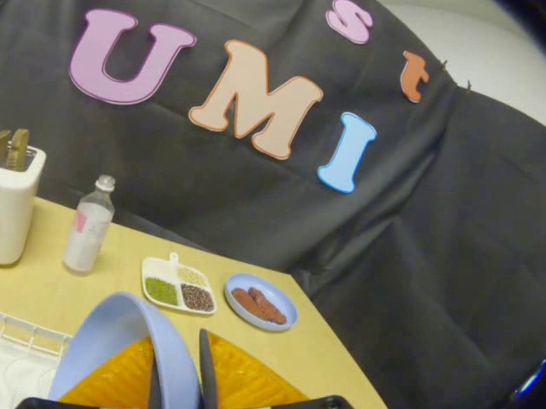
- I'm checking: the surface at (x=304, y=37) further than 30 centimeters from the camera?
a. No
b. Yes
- b. Yes
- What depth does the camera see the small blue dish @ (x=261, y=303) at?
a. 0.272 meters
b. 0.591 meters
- b. 0.591 meters
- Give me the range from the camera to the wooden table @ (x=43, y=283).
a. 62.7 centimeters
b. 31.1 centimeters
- b. 31.1 centimeters
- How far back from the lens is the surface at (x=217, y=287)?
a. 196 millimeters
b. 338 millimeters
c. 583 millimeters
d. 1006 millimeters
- c. 583 millimeters
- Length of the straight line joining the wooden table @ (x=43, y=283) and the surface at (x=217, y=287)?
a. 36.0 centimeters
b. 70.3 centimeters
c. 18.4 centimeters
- a. 36.0 centimeters
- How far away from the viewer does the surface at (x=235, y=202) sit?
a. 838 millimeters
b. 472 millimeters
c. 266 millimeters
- a. 838 millimeters
